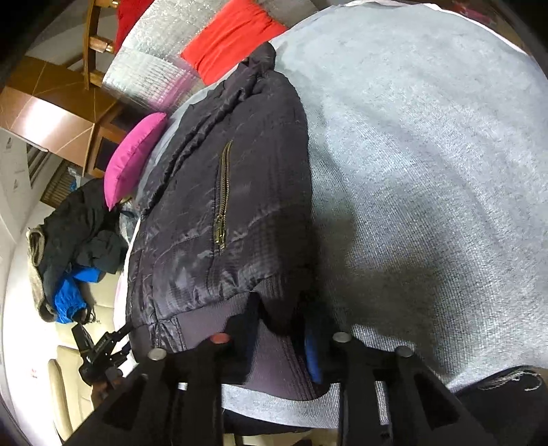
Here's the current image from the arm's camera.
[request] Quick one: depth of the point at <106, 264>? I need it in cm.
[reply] 64 cm.
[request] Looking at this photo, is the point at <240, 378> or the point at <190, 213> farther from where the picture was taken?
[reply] The point at <190, 213>.
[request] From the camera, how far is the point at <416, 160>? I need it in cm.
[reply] 11 cm.
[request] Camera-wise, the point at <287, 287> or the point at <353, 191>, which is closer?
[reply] The point at <287, 287>.
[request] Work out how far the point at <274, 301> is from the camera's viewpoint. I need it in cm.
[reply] 11 cm.
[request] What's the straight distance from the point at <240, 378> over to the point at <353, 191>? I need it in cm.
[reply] 13 cm.
